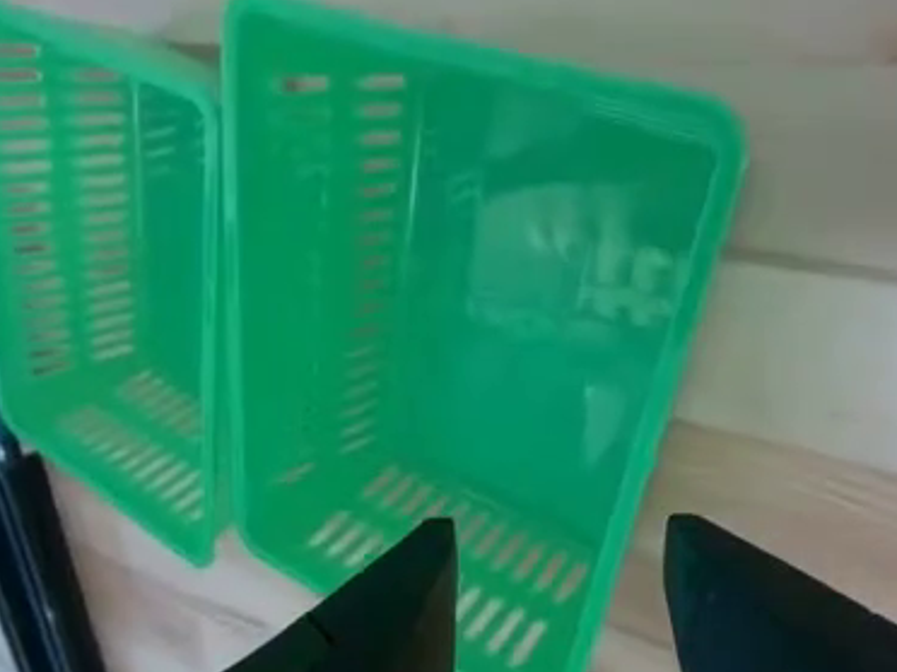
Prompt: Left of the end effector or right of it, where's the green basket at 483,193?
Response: left

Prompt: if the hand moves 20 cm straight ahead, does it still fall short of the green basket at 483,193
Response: no

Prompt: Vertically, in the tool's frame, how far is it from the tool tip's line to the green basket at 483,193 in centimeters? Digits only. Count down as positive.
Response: -4.1

